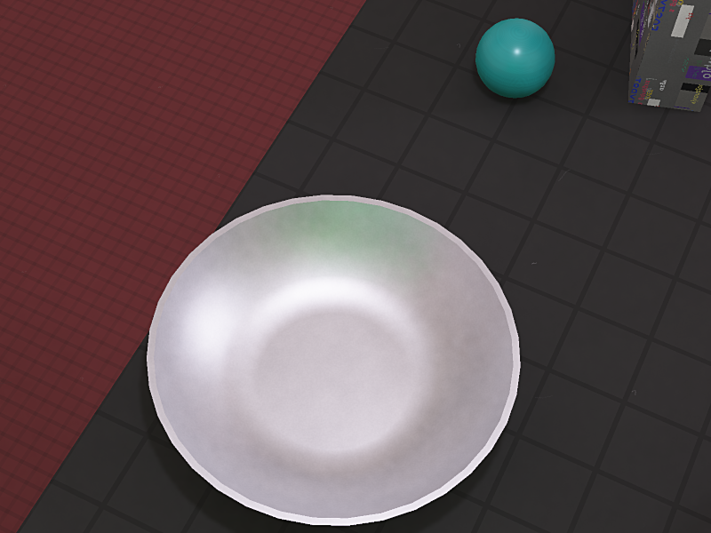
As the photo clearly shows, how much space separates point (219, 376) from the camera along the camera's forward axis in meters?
0.566

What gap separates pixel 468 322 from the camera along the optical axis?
1.874 feet

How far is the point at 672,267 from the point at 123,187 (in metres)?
1.112

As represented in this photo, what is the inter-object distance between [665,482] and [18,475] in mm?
1012

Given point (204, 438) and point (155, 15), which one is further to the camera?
point (155, 15)

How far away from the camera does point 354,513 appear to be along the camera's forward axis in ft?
1.681

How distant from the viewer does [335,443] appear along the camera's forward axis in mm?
554

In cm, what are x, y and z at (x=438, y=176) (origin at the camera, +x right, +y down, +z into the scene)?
(4.1, -4.5, 63.6)

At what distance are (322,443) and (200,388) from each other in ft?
0.189

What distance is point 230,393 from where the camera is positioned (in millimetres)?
564

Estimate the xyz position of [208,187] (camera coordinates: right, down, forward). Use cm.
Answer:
(-18.6, -10.0, 162.9)

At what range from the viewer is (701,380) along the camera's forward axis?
1.903 feet

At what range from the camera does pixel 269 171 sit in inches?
24.98

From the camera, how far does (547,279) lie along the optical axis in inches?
23.85

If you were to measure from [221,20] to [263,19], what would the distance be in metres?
0.058

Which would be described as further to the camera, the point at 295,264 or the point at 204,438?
the point at 295,264

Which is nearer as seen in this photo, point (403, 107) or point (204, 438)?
point (204, 438)
